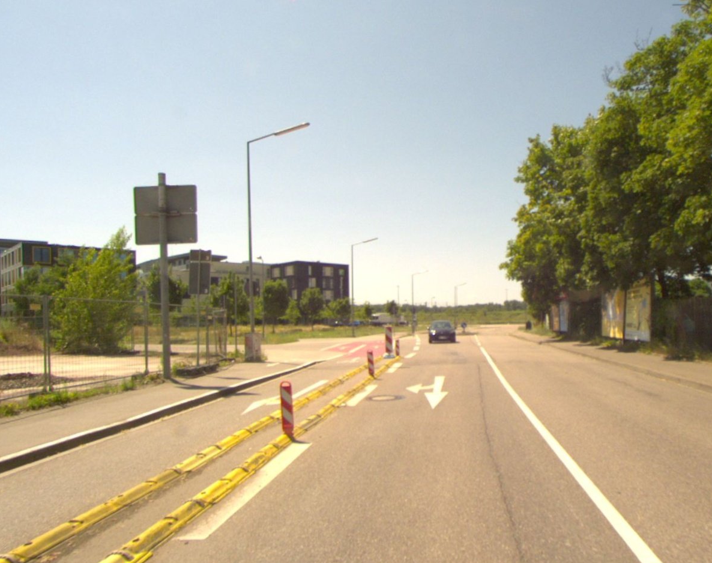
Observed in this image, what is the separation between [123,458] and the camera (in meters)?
7.56

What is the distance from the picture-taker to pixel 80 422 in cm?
986

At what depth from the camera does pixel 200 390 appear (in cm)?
1344

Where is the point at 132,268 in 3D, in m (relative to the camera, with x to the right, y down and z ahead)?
(-11.41, -0.50, 31.45)

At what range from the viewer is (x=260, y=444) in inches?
306

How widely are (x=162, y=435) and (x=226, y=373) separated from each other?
8.55 meters

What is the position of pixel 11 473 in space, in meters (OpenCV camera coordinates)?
(-3.84, 2.23, 6.84)

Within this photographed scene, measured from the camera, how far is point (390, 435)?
303 inches

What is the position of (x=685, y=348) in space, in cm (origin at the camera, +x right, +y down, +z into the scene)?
(1034, 207, 1550)

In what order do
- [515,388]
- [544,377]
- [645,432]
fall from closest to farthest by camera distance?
[645,432] → [515,388] → [544,377]

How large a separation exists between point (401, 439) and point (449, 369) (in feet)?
32.8

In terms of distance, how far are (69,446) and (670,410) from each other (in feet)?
30.7

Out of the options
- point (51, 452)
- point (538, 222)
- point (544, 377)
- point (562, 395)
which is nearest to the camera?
point (51, 452)

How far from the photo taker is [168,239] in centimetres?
1478

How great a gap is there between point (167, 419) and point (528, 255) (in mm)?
27702

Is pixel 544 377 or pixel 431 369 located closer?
pixel 544 377

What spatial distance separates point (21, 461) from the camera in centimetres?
733

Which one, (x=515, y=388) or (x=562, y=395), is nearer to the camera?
(x=562, y=395)

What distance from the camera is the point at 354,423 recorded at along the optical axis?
29.5ft

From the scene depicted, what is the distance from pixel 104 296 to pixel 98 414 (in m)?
20.4

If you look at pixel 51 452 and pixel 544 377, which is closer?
pixel 51 452

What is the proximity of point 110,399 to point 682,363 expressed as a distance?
50.2 ft

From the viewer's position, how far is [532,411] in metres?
9.05
